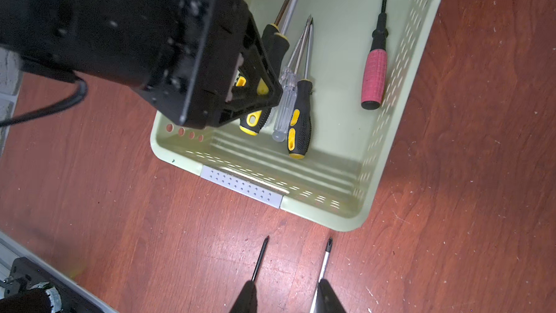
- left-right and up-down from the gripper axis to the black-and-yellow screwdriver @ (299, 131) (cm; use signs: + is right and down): (0.7, -2.6)
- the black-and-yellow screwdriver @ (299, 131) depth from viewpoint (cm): 23.0
